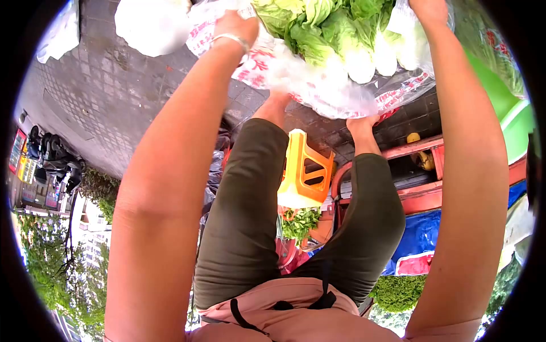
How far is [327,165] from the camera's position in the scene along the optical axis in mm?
840

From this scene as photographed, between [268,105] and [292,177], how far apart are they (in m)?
0.367

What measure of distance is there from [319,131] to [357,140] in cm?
25.0

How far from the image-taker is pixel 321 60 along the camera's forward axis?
1.238 ft

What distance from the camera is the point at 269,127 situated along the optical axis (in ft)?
1.272

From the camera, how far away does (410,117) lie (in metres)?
0.528

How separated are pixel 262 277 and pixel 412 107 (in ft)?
2.483

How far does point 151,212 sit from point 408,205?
695 millimetres

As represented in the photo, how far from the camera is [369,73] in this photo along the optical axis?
0.388 m

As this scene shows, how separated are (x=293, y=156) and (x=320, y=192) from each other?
0.206 metres

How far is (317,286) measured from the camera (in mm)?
284

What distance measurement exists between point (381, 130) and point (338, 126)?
0.202 metres

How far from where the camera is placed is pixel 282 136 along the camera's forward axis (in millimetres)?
400

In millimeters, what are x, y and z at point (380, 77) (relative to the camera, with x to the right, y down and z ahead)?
(319, -284, 395)

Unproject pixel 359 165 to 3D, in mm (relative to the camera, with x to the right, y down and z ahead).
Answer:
(230, -20, 430)

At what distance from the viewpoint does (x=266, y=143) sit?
36.5 cm

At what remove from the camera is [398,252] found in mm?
447

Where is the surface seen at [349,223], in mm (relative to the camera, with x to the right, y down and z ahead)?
(171, 115, 362)
